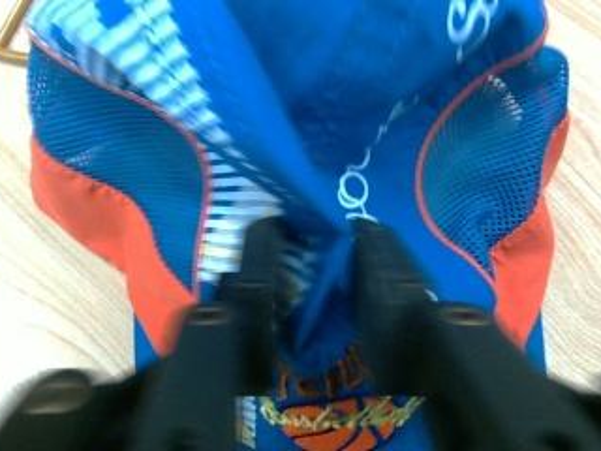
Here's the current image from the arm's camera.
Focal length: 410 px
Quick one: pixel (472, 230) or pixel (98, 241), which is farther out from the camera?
Pixel (98, 241).

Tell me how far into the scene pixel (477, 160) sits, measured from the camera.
5.0 inches.

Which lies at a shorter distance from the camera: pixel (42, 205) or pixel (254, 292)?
Pixel (254, 292).

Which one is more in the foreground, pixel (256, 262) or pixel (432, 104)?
Pixel (256, 262).

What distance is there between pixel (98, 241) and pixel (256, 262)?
4.0 inches.

